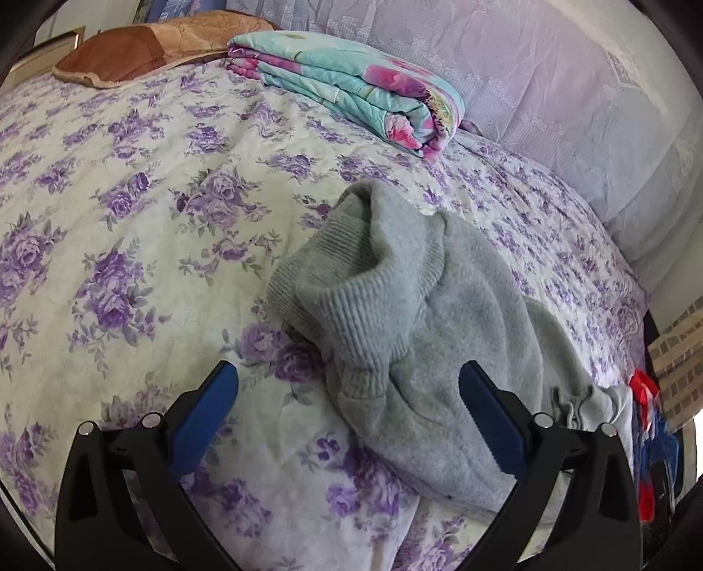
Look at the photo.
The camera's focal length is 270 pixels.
Depth to point (247, 248), please. I need it in meters. No need to be exact.
=> Roughly 0.14 metres
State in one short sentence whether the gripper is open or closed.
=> The gripper is open.
Estimate the camera's range to point (256, 292). I need it in meters. No need to be exact.
=> Roughly 0.13 metres
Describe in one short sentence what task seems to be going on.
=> The gripper seems to be about to pick up or fold a grey garment on a bed.
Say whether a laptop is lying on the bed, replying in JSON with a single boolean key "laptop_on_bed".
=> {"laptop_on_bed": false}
The purple flower bedspread near (132, 220) is how far from the camera (meters)? No need to be exact.
=> Roughly 0.12 metres
So how far is point (247, 248) from point (166, 418) (meters)? No need to be exact.
=> Roughly 0.10 metres
